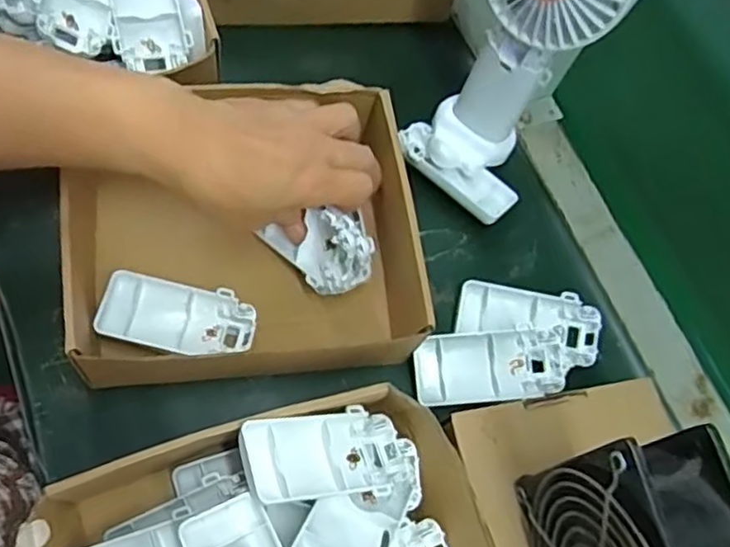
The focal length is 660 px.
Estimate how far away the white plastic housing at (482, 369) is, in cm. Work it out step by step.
Endpoints: (414, 373), (568, 363)
Physical span ≈ 10.3 cm
Apparent span = sqrt((568 - 414)^2 + (373 - 363)^2) = 154 px
Distance = focal length * physical span / apparent span = 660 * 10.3 / 154 = 44.1 cm
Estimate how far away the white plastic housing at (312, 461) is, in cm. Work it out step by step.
Endpoints: (245, 471), (407, 448)
Physical span ≈ 8.9 cm
Apparent span = sqrt((407 - 245)^2 + (471 - 448)^2) = 164 px
Distance = focal length * physical span / apparent span = 660 * 8.9 / 164 = 35.8 cm
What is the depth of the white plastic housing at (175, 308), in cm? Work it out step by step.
Endpoints: (98, 304), (255, 333)
Physical span ≈ 10.1 cm
Apparent span = sqrt((255 - 98)^2 + (333 - 304)^2) = 160 px
Distance = focal length * physical span / apparent span = 660 * 10.1 / 160 = 41.7 cm
